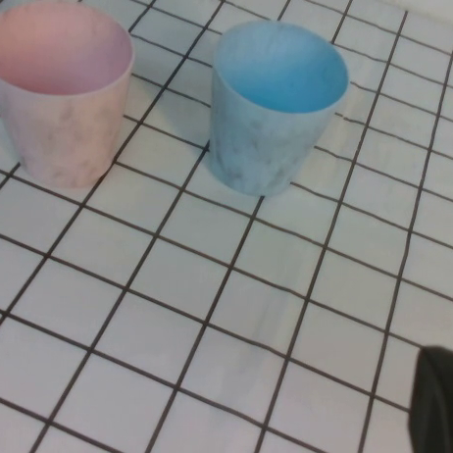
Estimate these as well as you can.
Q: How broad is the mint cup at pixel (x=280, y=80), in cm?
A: 6.9 cm.
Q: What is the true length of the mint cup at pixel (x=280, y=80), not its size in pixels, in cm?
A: 10.4 cm.
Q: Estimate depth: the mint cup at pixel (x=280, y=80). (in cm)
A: 37.6 cm.
